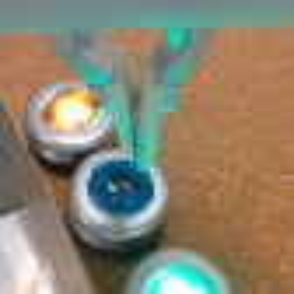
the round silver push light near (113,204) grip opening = 6.1 cm
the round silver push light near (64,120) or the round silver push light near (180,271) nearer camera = the round silver push light near (180,271)
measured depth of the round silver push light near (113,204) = 23.2 cm
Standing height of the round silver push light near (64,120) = 4.6 cm
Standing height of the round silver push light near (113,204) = 4.2 cm
